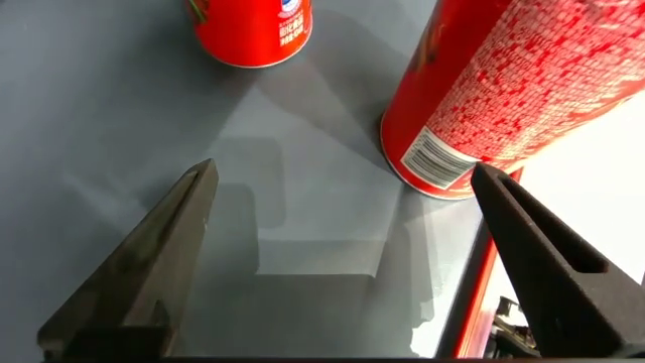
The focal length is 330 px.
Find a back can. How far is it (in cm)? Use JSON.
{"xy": [252, 29], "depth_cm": 15.9}
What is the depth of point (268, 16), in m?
0.155
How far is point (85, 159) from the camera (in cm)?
16.1
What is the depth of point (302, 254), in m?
0.151
